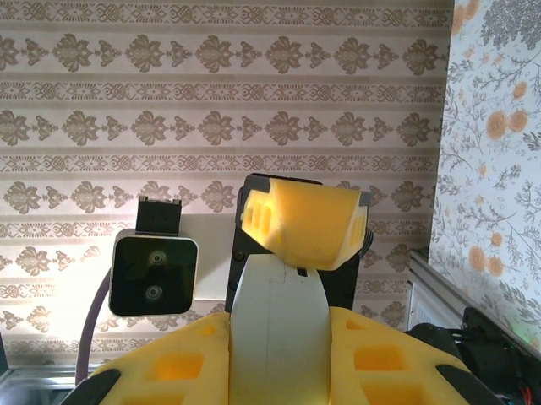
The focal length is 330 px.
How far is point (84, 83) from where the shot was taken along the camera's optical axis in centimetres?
64.3

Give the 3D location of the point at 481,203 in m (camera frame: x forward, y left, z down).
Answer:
(0.499, -0.318, 0.002)

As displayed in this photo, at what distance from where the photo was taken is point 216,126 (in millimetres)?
671

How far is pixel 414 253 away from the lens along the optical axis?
0.725 meters

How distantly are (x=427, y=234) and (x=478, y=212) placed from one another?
9.23 inches

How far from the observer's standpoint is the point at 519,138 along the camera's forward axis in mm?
423

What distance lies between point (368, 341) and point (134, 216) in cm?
70.8

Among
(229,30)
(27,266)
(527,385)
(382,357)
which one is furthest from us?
(27,266)

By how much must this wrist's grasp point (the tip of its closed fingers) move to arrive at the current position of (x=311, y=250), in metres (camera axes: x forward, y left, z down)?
(0.007, -0.011, -0.021)

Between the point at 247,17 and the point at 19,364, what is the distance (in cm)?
93.6

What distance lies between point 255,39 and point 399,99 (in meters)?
0.312

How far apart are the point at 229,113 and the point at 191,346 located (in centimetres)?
63.5

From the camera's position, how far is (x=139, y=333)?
30.14 inches

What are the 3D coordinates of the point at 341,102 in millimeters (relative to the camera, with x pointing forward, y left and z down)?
(669, -140, -203)

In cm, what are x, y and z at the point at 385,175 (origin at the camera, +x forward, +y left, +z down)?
(70.4, -24.1, -5.6)

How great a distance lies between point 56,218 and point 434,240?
2.565ft

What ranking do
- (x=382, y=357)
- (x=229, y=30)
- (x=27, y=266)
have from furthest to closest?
(x=27, y=266)
(x=229, y=30)
(x=382, y=357)

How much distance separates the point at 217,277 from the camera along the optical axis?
7.61 inches

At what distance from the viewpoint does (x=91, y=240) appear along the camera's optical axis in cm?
71.3

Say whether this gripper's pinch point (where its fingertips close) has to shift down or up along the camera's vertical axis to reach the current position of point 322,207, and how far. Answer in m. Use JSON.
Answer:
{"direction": "up", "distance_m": 0.034}

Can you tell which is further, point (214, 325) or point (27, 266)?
point (27, 266)

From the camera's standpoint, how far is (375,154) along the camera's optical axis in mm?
694

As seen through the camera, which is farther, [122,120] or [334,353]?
[122,120]

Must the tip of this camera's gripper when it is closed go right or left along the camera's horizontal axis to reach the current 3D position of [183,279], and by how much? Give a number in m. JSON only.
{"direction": "left", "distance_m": 0.048}

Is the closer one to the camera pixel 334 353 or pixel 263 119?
pixel 334 353

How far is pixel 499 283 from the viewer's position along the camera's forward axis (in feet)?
1.514

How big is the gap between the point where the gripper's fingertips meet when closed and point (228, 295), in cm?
9.3
